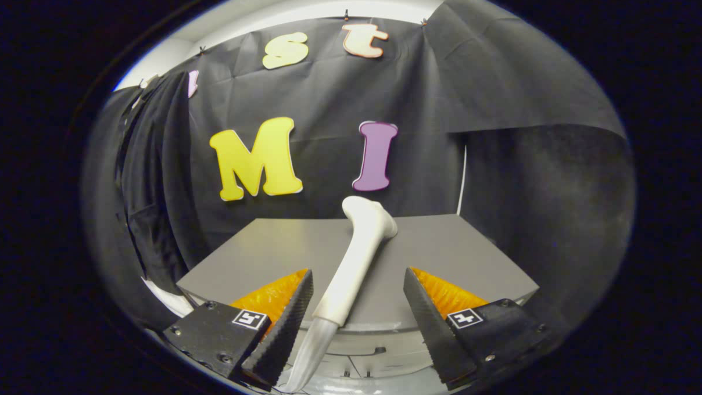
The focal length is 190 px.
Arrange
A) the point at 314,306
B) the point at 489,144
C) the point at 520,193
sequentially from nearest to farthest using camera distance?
1. the point at 314,306
2. the point at 520,193
3. the point at 489,144

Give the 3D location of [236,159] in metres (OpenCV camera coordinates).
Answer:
(-0.425, -0.161, 0.586)

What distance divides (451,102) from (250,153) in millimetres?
733

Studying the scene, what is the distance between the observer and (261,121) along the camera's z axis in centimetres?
57.2

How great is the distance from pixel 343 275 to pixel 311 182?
525 millimetres

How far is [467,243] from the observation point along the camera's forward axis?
264 mm

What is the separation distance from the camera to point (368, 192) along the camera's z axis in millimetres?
712

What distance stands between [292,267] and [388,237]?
16.9cm

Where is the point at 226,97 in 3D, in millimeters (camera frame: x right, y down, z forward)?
(-511, -459, 515)

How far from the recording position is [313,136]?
61.6cm

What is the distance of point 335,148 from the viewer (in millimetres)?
637

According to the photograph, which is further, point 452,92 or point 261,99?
point 261,99

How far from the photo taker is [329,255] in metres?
0.272

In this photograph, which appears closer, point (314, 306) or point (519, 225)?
point (314, 306)

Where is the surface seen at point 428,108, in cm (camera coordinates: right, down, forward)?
(27.6, -37.3, 56.2)

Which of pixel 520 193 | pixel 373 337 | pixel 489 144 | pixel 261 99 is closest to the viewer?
pixel 373 337

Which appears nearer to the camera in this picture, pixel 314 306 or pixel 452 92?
pixel 314 306

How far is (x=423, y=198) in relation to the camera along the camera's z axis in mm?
676

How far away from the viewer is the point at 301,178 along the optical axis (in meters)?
0.654

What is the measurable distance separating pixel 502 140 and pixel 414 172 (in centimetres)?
36.0

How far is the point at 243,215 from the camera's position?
65.5 cm

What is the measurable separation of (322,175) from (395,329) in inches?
23.61

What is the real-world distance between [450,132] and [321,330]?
697mm
